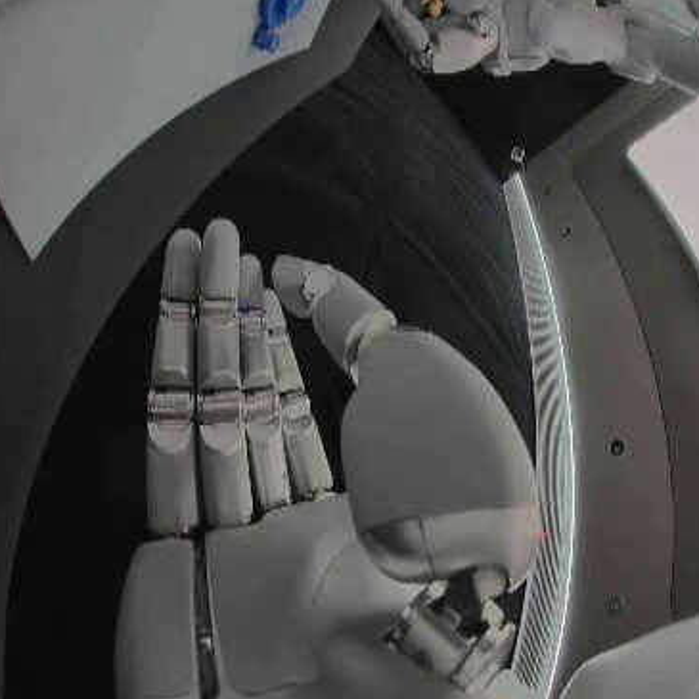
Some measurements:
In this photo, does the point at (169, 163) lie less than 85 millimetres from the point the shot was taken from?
no

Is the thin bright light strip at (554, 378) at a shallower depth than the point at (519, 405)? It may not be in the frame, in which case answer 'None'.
no

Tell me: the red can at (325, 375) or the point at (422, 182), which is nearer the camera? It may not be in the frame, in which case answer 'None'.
None

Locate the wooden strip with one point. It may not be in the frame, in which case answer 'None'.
None

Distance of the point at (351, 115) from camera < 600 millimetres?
no

